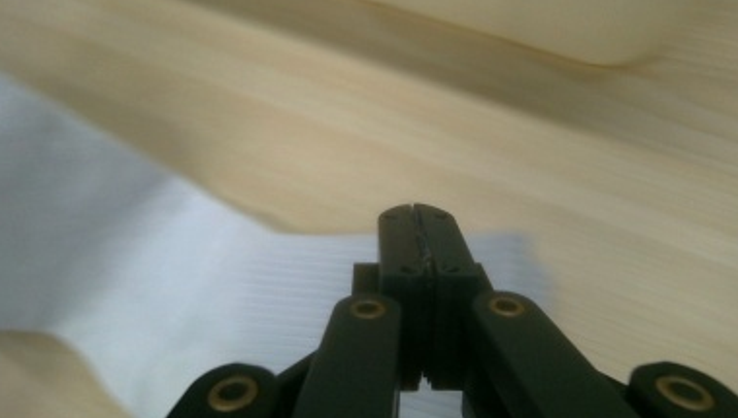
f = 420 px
### Point to the worktop.
(505, 160)

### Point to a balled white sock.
I can't tell, because I don't see any balled white sock.

